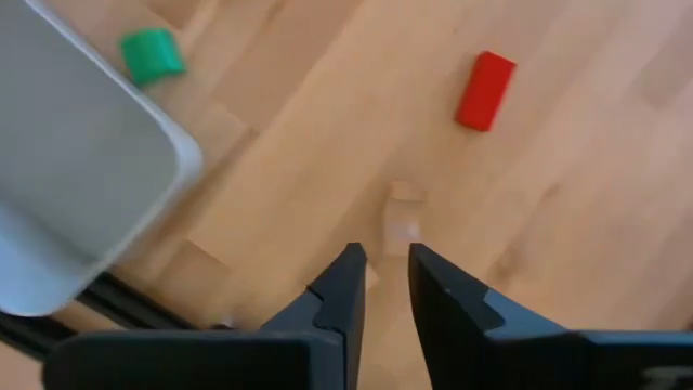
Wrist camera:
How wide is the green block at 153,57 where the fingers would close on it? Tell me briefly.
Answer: 0.037 m or so.
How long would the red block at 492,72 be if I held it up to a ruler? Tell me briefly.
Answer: 0.066 m or so.
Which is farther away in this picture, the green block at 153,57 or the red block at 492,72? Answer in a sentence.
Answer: The red block is further.
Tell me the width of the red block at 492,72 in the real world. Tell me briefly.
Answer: Maybe 0.033 m.
